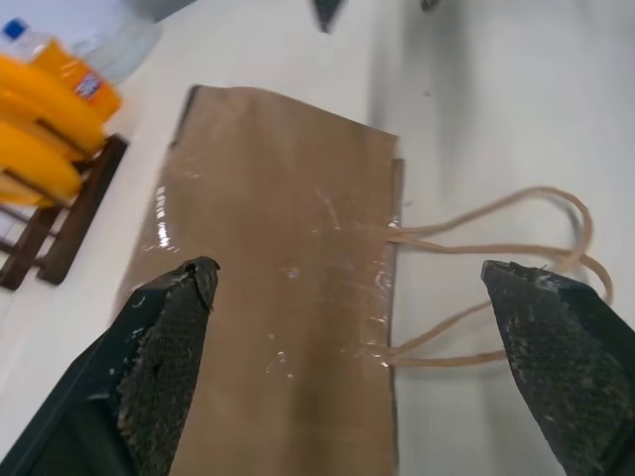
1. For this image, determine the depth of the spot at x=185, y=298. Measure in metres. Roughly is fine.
0.08 metres
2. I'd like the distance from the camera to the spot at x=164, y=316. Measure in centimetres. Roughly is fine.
7 centimetres
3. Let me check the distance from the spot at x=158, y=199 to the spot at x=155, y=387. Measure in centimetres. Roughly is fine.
14 centimetres
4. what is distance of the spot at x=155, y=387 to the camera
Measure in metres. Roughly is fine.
0.07 metres
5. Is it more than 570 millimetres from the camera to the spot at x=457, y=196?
no
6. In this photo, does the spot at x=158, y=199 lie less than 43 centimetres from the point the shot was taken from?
yes
